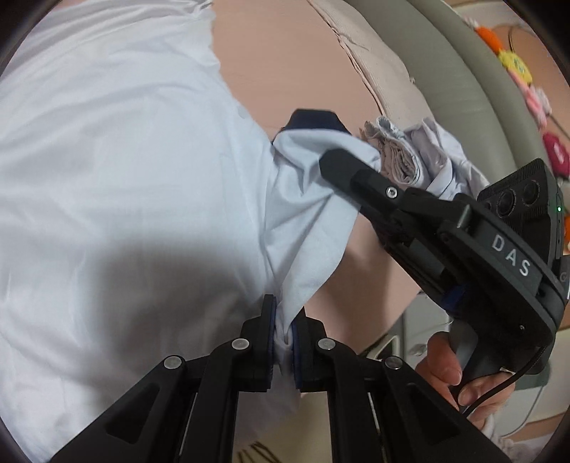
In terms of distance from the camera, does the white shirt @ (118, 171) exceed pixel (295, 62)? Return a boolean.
False

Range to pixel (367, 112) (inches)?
Roughly 13.3 in from the viewpoint.

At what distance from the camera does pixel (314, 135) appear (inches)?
It's about 4.8 in away.

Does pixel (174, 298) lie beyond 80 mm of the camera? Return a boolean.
True

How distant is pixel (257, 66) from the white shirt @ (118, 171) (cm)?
I get 20.3 cm.

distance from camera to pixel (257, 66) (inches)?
That's 7.5 in.

